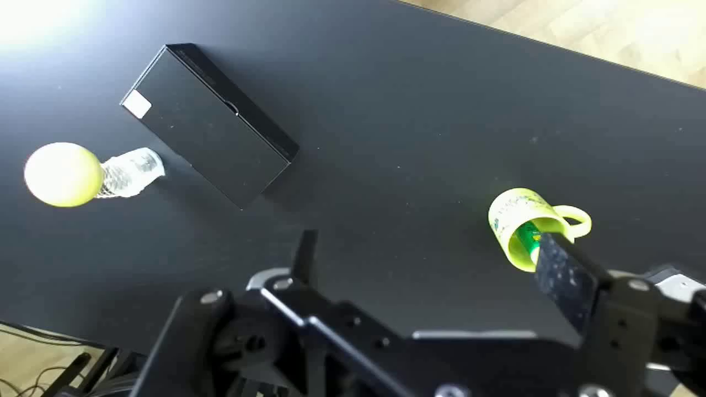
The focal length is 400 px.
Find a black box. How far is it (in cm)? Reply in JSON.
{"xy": [185, 100], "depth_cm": 49.8}
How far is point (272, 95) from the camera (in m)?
0.566
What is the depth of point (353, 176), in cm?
60.6
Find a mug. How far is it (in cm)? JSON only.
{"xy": [518, 207], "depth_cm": 54.4}
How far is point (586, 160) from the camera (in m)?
0.578
